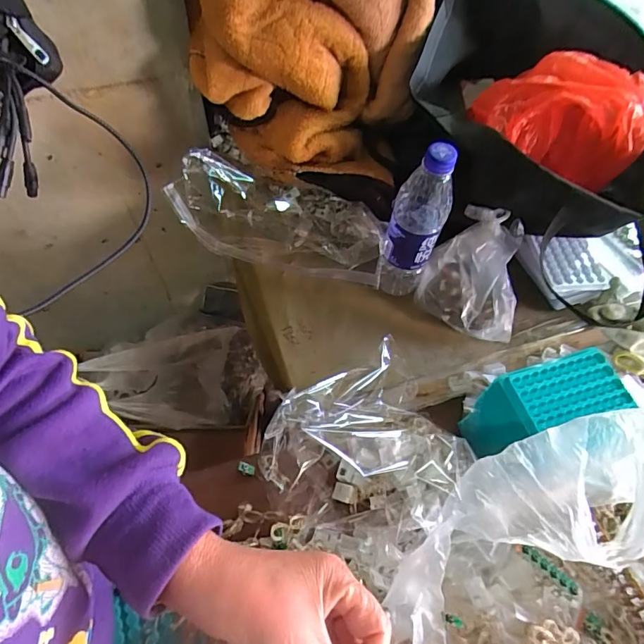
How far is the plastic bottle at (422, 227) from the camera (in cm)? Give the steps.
Opposite edges: (451, 144), (382, 291)
Physical size ≈ 20.5 cm
Apparent size = √((451 - 382)² + (291 - 144)²) = 162 px
Focal length ≈ 450 px
Distance = focal length × physical size / apparent size = 450 × 20.5 / 162 = 56.9 cm
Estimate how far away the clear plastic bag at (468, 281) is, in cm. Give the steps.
Opposite edges: (479, 206), (460, 332)
Physical size ≈ 17.5 cm
Apparent size = √((479 - 460)² + (332 - 206)²) = 127 px
Distance = focal length × physical size / apparent size = 450 × 17.5 / 127 = 62.0 cm
